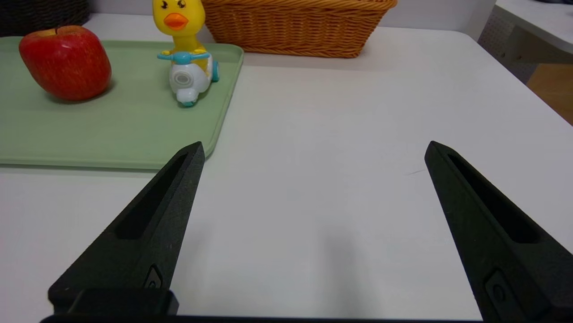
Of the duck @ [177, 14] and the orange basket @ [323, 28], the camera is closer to the duck.
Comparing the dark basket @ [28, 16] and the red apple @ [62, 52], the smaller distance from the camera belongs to the red apple.
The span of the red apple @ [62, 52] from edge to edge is 7.6 centimeters.
